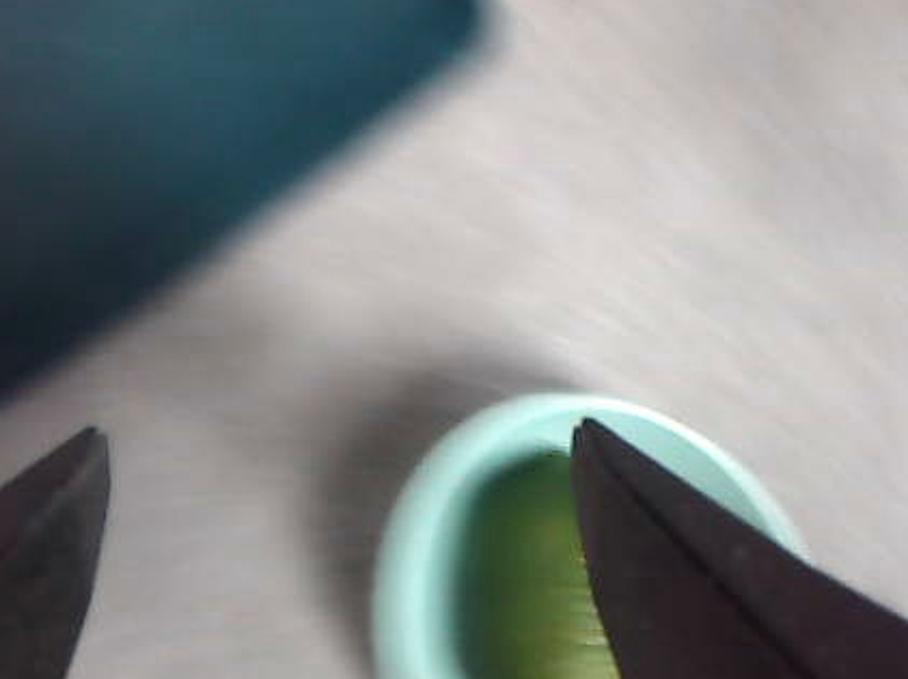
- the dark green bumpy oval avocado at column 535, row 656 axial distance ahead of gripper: 3.7 inches
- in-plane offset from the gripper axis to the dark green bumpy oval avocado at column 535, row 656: 1.9 inches to the right / 4.9 inches down
